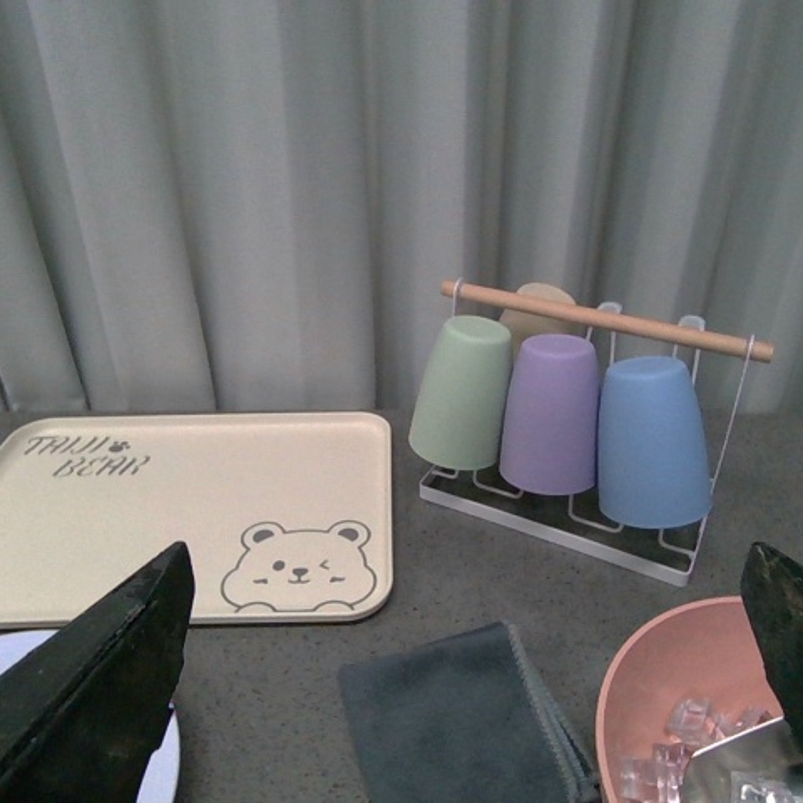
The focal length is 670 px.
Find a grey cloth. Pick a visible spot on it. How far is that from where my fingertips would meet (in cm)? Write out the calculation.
Where the fingertips would meet: at (452, 559), depth ≈ 10.0 cm
Grey cloth: at (460, 720), depth ≈ 39.5 cm
Ahead = object depth - fingertip depth = 39.5 - 10.0 = 29.5 cm
Right of the fingertips ≈ 2.8 cm
Down from the fingertips ≈ 16.3 cm
Straight-line distance = √(ahead² + right² + down²) = √(29.5² + 2.8² + 16.3²) = 33.8 cm
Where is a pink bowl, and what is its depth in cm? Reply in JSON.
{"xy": [685, 703], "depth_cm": 36.7}
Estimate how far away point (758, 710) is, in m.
0.371
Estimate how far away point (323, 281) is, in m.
0.652
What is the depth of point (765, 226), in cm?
66.3
